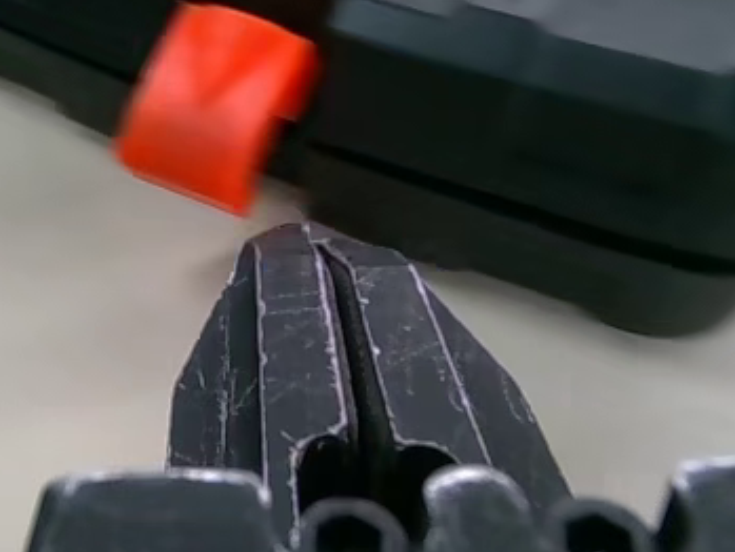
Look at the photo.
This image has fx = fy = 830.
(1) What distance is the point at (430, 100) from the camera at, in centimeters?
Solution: Roughly 16.4 cm.
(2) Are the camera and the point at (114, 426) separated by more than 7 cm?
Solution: Yes.
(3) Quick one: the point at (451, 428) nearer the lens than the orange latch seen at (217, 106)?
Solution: Yes.
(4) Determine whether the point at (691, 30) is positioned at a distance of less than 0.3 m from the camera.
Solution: Yes.
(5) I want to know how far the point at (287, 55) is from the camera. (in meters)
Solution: Roughly 0.159 m.
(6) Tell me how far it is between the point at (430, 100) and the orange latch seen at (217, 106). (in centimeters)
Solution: Roughly 4.1 cm.
